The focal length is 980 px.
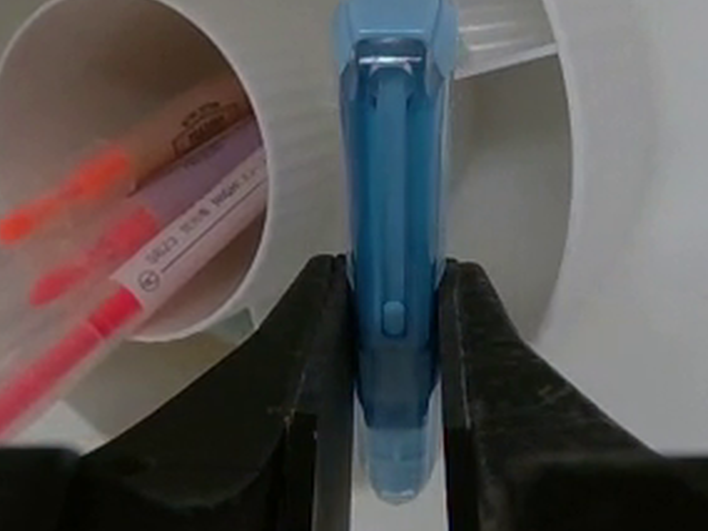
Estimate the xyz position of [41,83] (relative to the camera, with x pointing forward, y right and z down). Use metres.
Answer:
(0.180, -0.057, -0.033)

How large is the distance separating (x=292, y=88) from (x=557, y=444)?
0.316 feet

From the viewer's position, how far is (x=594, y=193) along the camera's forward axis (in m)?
0.165

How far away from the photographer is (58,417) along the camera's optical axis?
36.6 centimetres

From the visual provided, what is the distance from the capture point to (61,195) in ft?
0.592

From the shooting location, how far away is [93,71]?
0.184m

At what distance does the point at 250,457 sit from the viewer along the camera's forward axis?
7.9 centimetres

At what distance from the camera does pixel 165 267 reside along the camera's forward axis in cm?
17.7

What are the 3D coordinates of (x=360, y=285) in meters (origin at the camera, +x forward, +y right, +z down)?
(0.122, 0.001, 0.002)

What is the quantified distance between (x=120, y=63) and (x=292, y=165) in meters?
0.049

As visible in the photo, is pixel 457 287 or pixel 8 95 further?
pixel 8 95

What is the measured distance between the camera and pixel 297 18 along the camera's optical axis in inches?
6.95

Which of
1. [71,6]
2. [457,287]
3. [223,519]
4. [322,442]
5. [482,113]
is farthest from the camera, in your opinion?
[482,113]

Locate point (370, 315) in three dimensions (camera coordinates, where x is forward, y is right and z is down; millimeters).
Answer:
(123, 2, 6)

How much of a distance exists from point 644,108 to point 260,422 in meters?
0.181

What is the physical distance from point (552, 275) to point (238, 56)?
0.130m

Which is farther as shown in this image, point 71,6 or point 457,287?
point 71,6

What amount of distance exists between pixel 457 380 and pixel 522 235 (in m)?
0.165

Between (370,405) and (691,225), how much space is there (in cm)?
14.2

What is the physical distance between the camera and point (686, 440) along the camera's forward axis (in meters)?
0.260

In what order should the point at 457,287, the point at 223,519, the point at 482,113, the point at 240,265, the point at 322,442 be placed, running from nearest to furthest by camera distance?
the point at 223,519
the point at 322,442
the point at 457,287
the point at 240,265
the point at 482,113

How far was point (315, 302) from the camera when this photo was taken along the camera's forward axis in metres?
0.123
